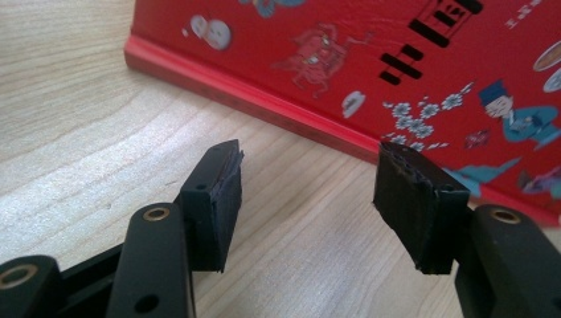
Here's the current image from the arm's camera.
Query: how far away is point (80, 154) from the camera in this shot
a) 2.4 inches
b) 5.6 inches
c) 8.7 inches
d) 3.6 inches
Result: d)
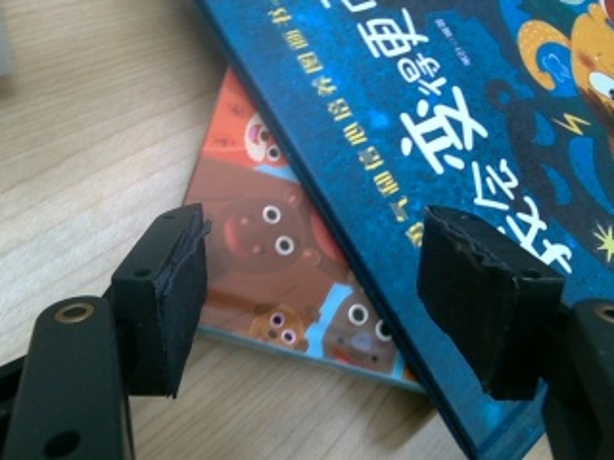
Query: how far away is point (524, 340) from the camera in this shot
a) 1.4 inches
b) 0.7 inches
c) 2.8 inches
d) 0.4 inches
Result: c)
